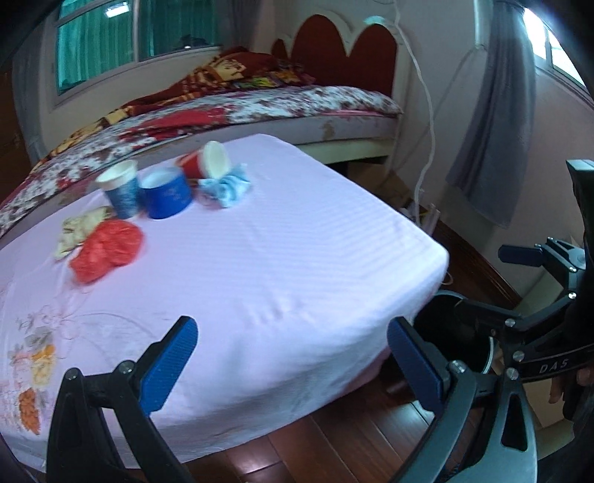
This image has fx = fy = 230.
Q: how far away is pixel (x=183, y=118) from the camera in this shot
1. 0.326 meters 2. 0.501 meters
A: 2.
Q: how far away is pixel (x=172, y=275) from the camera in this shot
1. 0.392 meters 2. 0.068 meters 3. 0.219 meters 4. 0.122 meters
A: 3.
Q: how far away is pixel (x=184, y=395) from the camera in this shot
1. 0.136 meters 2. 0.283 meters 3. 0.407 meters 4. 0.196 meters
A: 1.
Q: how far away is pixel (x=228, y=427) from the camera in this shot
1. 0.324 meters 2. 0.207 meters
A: 2.
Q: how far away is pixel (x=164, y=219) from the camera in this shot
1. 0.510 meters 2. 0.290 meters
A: 2.
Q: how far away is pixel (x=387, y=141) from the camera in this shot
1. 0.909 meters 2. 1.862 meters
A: 1.
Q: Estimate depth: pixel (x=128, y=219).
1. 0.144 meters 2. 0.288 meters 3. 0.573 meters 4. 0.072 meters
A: 2.
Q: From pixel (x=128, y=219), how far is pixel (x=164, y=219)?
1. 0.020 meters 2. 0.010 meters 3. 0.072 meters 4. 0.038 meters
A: 3.
